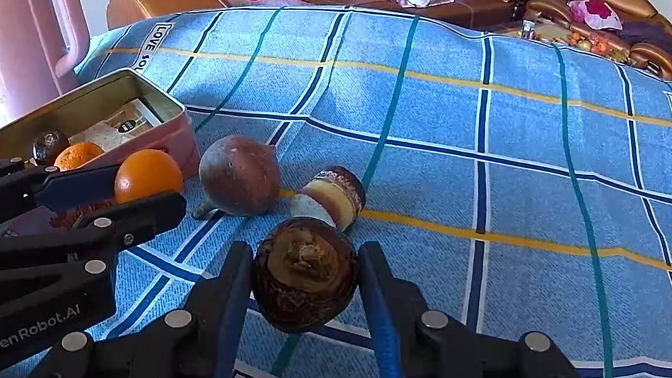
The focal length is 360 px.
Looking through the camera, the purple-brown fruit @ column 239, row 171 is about 7.3 inches away.
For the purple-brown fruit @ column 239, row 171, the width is 1.8 inches.
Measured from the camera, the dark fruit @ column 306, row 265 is 4.2 inches away.
